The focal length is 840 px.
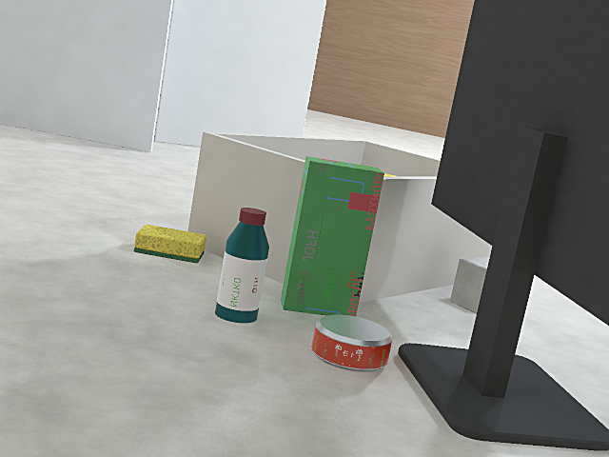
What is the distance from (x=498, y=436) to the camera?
2.531 feet

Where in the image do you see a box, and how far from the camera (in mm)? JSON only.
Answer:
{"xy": [331, 237], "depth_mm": 1027}

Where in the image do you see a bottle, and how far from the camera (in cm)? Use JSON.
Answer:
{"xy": [244, 268], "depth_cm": 95.3}

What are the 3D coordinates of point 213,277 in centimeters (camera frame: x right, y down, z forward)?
(-12.1, 6.5, 112.5)

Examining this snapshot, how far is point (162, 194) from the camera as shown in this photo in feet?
5.215

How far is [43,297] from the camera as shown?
36.82 inches

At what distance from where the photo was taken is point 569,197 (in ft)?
2.580

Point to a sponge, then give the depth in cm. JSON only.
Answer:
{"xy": [170, 243], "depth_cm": 117.0}

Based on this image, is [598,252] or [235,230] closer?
[598,252]

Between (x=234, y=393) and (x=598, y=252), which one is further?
(x=234, y=393)

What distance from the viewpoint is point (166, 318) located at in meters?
0.939

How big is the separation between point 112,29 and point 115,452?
5.014 ft

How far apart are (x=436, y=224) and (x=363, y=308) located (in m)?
0.199

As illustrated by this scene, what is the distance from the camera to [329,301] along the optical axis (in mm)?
1046

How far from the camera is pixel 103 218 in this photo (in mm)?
1331

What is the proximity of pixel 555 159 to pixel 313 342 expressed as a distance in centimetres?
31.5

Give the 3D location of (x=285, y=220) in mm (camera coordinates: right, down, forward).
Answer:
(-25, -11, 1144)

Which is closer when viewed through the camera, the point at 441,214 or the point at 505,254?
the point at 505,254

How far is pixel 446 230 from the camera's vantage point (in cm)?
125.3

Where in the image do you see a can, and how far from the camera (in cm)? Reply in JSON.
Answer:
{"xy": [351, 343], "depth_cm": 87.4}

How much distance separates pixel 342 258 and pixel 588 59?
1.260 ft
